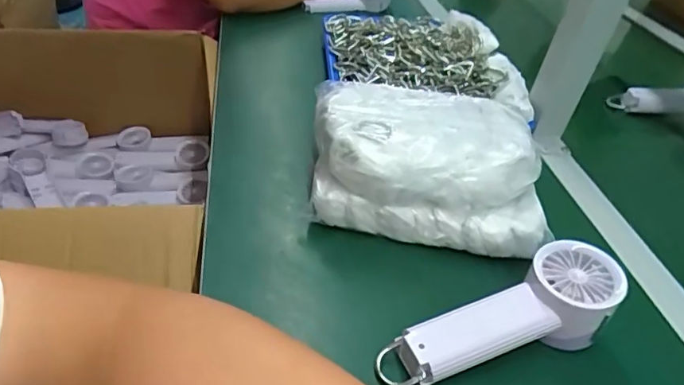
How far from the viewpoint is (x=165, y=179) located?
85.3 centimetres

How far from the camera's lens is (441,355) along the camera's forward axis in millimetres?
367

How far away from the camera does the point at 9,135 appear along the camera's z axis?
838 millimetres

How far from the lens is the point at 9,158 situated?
0.802 metres

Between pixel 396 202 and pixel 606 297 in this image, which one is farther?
pixel 396 202

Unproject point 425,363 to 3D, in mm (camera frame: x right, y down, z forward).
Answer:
(58, 120, 361)

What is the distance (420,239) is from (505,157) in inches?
4.14

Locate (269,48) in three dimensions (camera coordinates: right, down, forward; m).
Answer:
(-0.120, -0.235, 0.793)

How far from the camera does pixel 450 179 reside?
438 millimetres

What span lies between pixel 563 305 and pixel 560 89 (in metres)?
0.323

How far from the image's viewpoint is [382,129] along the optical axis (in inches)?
18.13

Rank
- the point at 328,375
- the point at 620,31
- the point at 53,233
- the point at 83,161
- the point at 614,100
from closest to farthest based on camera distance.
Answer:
the point at 328,375 < the point at 53,233 < the point at 614,100 < the point at 83,161 < the point at 620,31

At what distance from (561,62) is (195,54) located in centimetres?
55.7

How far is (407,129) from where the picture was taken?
470mm

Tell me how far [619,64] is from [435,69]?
2.756 feet

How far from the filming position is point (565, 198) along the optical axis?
505mm

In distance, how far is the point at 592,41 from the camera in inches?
22.89

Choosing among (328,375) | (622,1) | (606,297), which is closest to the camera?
(328,375)

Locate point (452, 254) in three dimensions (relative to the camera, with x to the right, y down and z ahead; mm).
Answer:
(103, 58, 485)

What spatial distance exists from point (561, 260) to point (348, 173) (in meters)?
0.185

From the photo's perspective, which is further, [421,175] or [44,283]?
[421,175]

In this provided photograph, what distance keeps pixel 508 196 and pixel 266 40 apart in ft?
1.652
